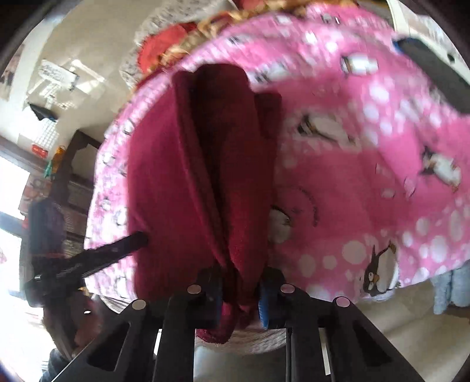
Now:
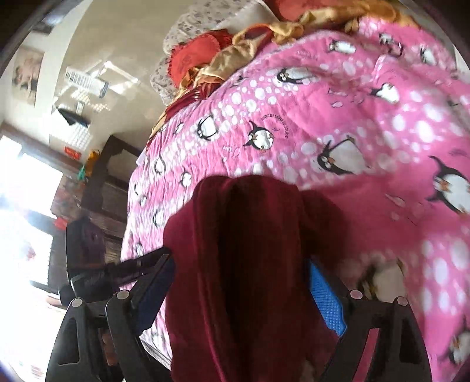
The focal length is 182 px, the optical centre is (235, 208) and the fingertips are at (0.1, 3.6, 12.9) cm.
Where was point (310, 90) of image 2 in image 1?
[253, 45]
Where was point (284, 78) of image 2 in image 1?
[235, 42]
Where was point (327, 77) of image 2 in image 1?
[266, 37]
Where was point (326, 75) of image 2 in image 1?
[266, 37]
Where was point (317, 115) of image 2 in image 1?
[257, 57]
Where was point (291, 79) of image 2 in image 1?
[240, 41]
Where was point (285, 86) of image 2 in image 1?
[235, 46]
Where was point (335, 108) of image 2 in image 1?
[270, 51]
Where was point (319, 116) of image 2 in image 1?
[258, 58]
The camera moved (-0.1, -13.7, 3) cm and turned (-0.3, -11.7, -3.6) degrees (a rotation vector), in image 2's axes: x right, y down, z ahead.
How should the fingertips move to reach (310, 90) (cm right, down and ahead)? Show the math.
In image 1: (253, 45)
Lens distortion: too large to triangulate
Depth by eye ≈ 17.6 cm
Right of the camera ≈ 9.2 cm
Down from the camera ≈ -14.6 cm
Offset = (right, down, depth) − fingertips = (9.2, -14.6, 17.6) − (0.1, 3.6, 12.9) = (9.1, -18.2, 4.7) cm
If I closed now, would that point be between the fingertips? no
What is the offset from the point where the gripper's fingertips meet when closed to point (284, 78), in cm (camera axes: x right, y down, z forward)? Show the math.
In image 1: (235, 42)
Lens distortion: too large to triangulate
Depth by eye ≈ 19.5 cm
Right of the camera ≈ 6.6 cm
Down from the camera ≈ -17.8 cm
Offset = (right, down, depth) − fingertips = (6.6, -17.8, 19.5) − (0.1, 3.6, 12.9) = (6.5, -21.4, 6.6) cm
If I closed now, would that point be between the fingertips? no
